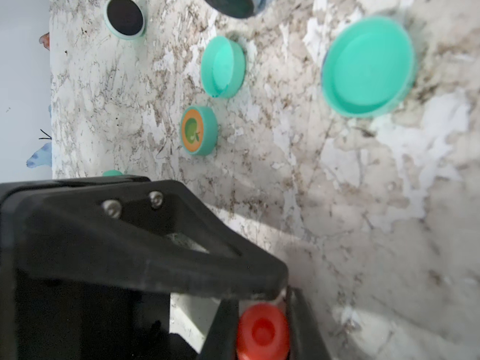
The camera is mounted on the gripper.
Is the list [the red cap seen at (x=262, y=334), the teal cap seen at (x=369, y=67)] already sorted by image x from largest to smallest, with x growing rightward? Format: JSON
Answer:
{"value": "no"}
If the image were displayed upside down on a monitor, which of the teal cap seen at (x=369, y=67) or the red cap seen at (x=262, y=334) would a viewer see further down the screen? Format: JSON
Answer:
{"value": "the teal cap"}
Cropping steadily from the left border, which object starts losing pixels first: the teal cap seen at (x=369, y=67) or the red cap seen at (x=262, y=334)? Format: JSON
Answer:
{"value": "the red cap"}
